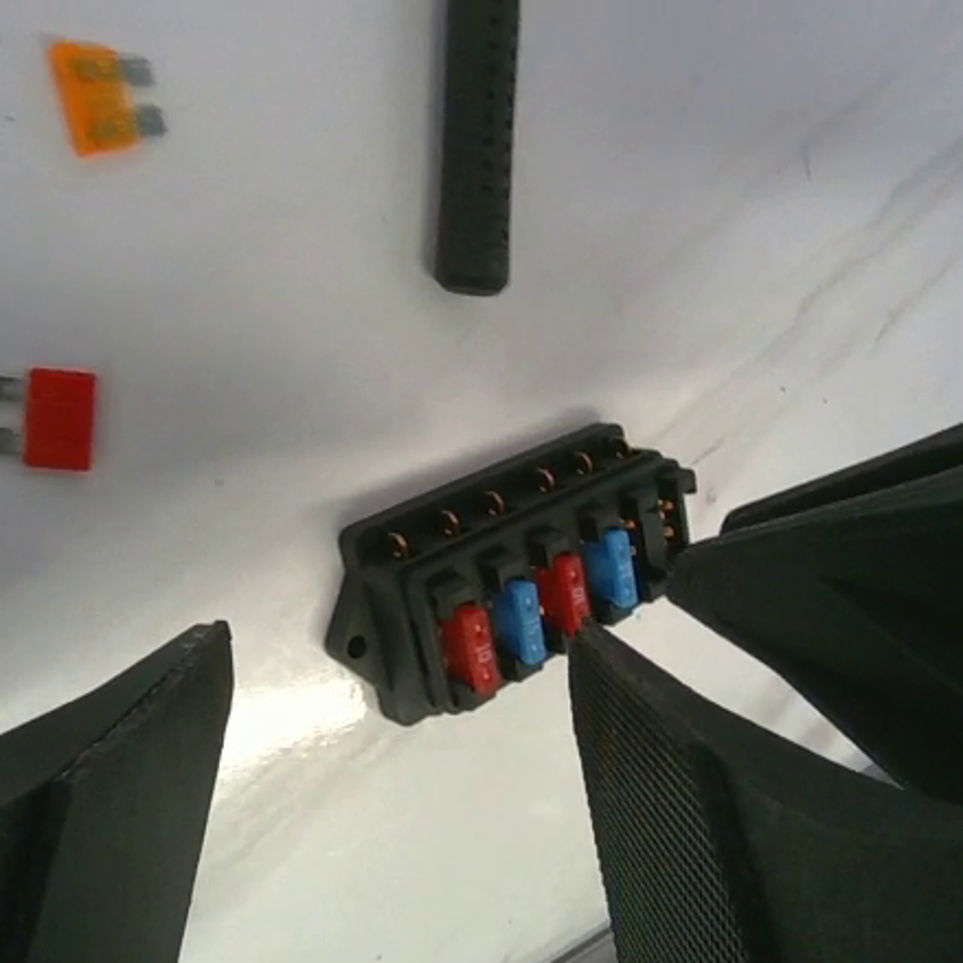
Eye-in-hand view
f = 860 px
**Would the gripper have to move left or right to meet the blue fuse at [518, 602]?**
Right

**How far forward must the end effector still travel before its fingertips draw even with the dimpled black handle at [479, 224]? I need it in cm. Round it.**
About 10 centimeters

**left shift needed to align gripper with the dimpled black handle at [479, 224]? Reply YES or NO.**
NO

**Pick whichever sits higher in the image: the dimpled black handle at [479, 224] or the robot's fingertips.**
The dimpled black handle at [479, 224]

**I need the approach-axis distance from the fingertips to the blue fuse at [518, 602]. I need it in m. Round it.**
About 0.03 meters

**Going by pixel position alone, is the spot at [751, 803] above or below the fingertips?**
Below

